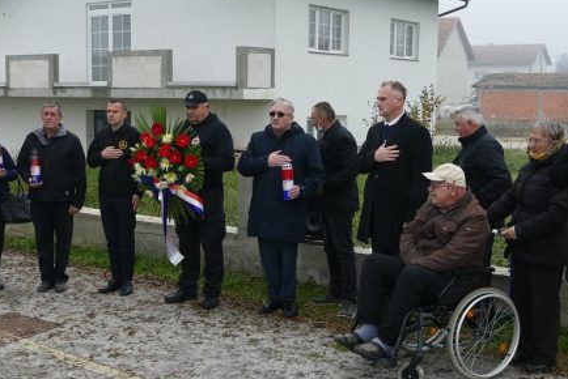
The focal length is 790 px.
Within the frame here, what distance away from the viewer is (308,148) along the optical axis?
7094mm

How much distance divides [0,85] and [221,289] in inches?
561

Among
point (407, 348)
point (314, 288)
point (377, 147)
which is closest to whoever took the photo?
point (407, 348)

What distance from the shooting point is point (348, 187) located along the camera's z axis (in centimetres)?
728

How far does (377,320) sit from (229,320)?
5.97 feet

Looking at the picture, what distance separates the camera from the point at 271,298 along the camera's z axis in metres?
7.40

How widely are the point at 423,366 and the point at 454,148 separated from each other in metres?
16.7

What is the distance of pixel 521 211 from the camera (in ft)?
19.6

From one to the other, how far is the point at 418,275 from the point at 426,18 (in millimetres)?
18333

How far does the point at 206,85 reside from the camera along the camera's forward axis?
16710 millimetres

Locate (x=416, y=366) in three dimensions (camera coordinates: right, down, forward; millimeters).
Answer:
(913, 1227, 5605)

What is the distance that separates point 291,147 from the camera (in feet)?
23.4

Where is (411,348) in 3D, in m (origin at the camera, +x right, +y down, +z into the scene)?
(0.89, 1.12, 5.71)

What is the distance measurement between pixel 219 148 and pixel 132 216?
3.97 feet

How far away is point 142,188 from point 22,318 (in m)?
1.65

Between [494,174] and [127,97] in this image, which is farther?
[127,97]

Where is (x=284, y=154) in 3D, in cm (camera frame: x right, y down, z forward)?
(0, -31, 704)

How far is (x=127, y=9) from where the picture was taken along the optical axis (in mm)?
18853

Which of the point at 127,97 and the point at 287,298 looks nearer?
the point at 287,298

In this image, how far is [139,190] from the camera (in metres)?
7.77

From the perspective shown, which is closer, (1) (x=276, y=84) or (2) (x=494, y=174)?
(2) (x=494, y=174)

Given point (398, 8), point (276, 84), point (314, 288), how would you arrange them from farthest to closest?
point (398, 8) > point (276, 84) > point (314, 288)

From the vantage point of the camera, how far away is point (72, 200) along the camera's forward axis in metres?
8.06
